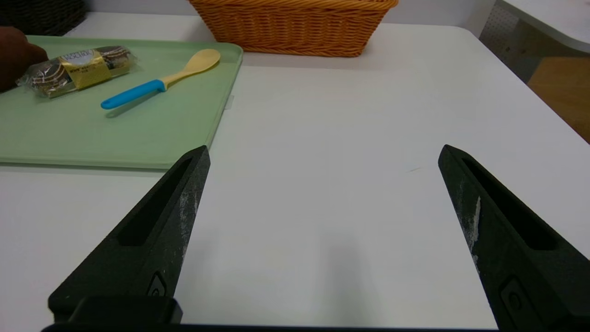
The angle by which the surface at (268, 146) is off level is 0°.
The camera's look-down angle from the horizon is 44°.
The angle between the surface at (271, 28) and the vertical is 24°.
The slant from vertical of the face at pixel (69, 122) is 89°.
